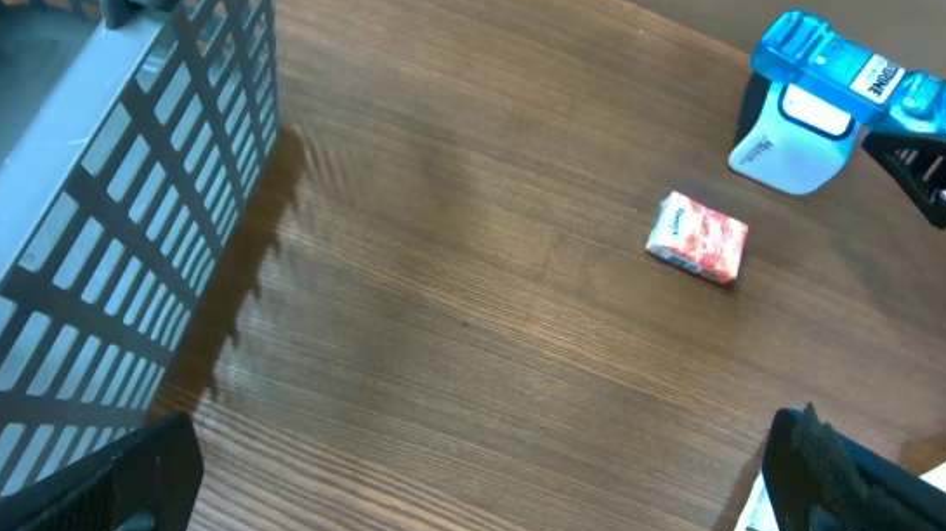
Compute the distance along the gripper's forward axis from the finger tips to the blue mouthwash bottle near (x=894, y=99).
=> 32 centimetres
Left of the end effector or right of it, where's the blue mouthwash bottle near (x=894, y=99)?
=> right
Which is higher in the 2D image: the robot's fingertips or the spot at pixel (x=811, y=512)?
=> the robot's fingertips
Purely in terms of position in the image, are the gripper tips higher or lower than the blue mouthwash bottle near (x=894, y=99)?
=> lower
